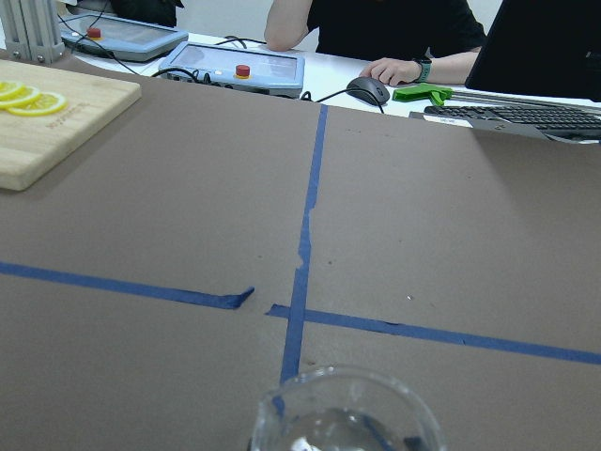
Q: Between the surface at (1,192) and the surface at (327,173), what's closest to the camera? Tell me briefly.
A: I'd say the surface at (1,192).
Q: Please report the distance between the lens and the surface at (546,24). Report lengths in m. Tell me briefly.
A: About 0.60 m from the camera.
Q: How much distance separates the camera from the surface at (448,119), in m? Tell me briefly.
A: That's 0.73 m.
